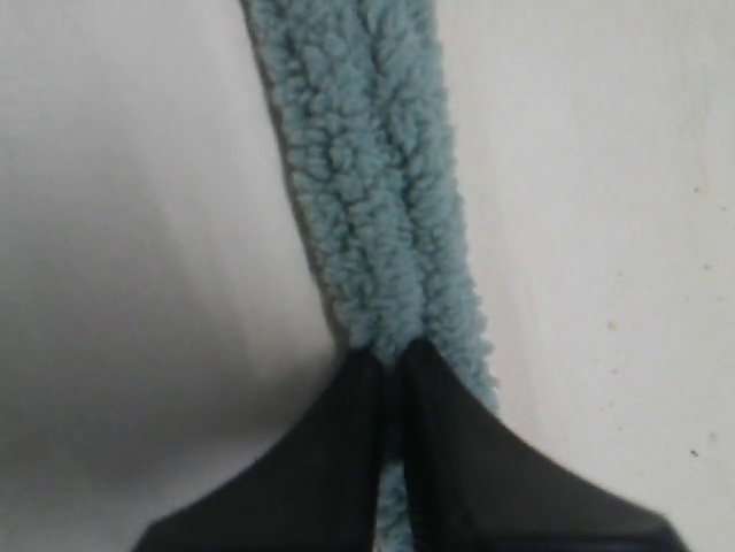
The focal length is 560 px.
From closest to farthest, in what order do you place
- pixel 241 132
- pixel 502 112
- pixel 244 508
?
pixel 244 508 < pixel 241 132 < pixel 502 112

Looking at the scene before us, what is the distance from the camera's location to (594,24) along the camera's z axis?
0.146 metres

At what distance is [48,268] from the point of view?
92 millimetres

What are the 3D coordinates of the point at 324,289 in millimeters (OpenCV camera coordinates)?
(-9, 7, 117)

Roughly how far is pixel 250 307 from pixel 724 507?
0.646 feet

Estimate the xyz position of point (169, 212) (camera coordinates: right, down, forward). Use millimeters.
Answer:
(-35, -7, 100)

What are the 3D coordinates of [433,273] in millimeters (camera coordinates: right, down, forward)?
(14, 4, 118)

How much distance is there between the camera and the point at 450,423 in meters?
0.083

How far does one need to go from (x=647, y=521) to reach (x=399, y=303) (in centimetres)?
6.4

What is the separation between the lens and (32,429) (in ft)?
0.310

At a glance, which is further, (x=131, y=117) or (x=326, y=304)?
(x=326, y=304)

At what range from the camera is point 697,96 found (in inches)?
6.70

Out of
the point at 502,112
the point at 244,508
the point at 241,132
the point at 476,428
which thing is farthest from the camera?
the point at 502,112

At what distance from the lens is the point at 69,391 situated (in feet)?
0.316

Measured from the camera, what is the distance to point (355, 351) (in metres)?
0.111

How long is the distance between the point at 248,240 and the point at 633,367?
0.125 metres

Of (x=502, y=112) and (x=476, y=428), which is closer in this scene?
(x=476, y=428)

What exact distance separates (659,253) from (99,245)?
15.2 cm

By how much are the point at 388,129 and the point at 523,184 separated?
0.150 ft

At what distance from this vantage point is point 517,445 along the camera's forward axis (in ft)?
0.250

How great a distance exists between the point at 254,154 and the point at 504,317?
0.075 metres

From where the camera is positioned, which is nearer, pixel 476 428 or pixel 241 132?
pixel 476 428

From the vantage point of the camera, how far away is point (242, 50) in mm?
103
